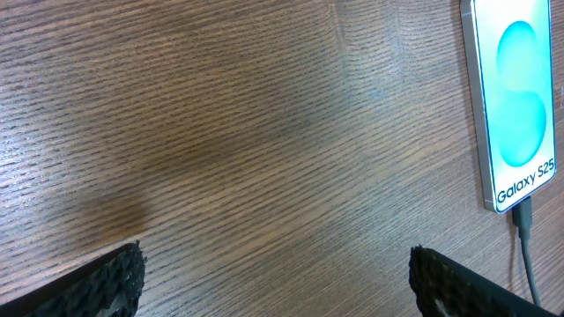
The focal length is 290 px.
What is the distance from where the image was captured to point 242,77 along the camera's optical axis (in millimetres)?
118

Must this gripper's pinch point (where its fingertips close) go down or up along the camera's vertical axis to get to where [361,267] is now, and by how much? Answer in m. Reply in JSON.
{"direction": "down", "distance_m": 0.026}

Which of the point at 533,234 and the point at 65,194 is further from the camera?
the point at 533,234

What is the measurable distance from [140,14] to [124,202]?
0.225 ft

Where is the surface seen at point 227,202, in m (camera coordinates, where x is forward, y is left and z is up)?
(0.123, 0.024, -0.018)

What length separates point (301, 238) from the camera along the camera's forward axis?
0.140 m

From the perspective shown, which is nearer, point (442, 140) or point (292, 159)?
point (292, 159)

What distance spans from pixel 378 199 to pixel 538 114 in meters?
0.136

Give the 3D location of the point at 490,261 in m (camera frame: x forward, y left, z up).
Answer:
(0.210, -0.155, -0.076)

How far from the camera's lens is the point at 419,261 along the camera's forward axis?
0.098m

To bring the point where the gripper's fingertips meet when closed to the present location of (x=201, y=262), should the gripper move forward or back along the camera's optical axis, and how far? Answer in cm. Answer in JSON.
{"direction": "forward", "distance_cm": 2.7}

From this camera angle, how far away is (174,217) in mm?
115

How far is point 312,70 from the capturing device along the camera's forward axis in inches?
5.12

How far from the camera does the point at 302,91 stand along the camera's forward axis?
0.129 meters

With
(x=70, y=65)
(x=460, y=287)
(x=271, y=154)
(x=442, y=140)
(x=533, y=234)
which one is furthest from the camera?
(x=533, y=234)

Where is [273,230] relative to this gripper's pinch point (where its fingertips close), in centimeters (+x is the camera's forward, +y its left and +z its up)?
(3.8, 0.3, 0.1)

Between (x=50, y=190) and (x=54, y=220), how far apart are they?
0.035 feet

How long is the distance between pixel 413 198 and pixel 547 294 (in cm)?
20.7

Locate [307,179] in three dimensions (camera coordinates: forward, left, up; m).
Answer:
(0.137, -0.012, -0.009)

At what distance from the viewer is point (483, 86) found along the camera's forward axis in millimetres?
169

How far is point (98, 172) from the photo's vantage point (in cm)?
10.2

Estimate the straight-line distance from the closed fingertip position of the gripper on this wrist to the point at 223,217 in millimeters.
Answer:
38

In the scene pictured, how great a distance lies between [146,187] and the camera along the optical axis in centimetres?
10.9

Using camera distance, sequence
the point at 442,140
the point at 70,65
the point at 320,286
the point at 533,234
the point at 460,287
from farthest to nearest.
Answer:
the point at 533,234, the point at 442,140, the point at 320,286, the point at 70,65, the point at 460,287

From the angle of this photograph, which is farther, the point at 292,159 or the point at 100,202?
the point at 292,159

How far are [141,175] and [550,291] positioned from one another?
0.348m

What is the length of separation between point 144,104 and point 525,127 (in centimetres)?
22.9
